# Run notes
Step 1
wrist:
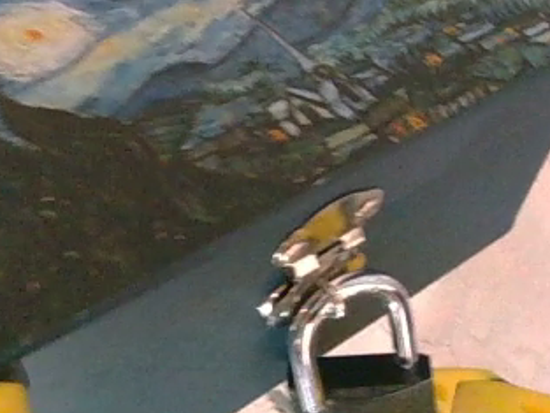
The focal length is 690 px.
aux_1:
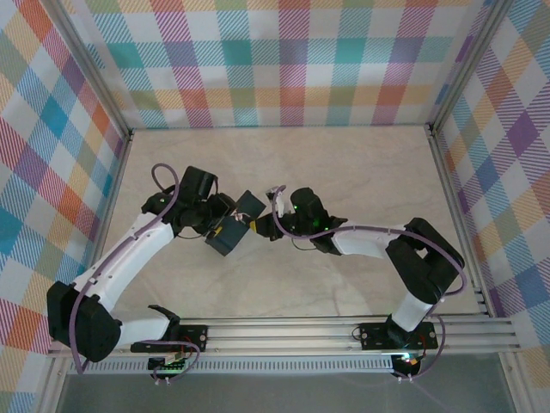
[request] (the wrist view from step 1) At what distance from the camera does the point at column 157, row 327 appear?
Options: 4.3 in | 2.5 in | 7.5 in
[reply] 4.3 in
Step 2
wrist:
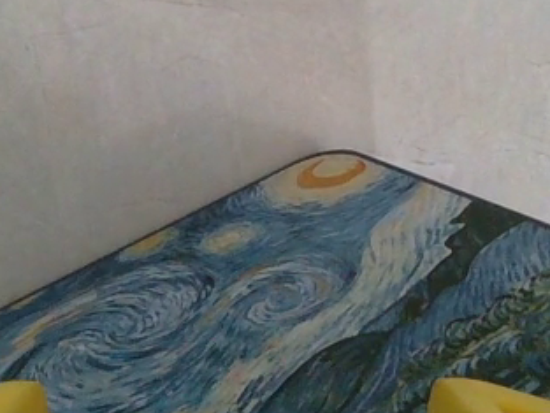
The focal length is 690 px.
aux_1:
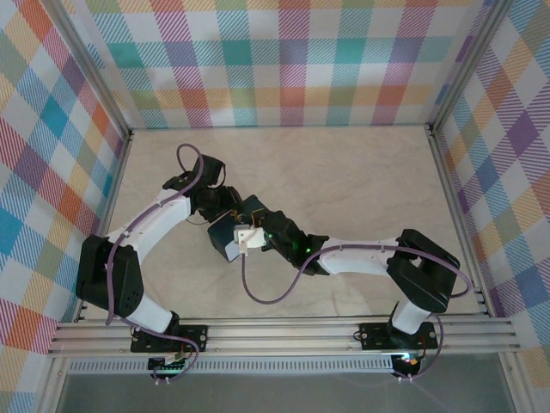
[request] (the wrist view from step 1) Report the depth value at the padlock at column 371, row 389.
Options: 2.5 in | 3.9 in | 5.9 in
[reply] 5.9 in
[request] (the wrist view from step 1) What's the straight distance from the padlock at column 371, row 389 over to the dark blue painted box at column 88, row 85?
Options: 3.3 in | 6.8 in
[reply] 3.3 in
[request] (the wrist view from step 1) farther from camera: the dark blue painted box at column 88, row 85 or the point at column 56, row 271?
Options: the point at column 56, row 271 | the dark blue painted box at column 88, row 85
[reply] the dark blue painted box at column 88, row 85
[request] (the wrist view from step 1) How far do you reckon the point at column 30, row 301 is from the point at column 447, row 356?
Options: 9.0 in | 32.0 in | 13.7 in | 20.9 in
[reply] 13.7 in
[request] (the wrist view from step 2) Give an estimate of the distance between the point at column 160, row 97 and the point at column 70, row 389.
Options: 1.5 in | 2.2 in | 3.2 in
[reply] 3.2 in
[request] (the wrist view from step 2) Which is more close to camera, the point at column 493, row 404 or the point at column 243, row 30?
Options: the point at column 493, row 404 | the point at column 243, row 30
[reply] the point at column 493, row 404
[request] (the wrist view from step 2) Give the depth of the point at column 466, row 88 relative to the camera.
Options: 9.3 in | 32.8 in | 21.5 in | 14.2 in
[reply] 9.3 in
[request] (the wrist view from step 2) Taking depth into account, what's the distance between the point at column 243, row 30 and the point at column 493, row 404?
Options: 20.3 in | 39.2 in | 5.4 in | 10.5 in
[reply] 5.4 in
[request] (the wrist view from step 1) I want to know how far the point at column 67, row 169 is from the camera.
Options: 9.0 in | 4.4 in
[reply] 4.4 in
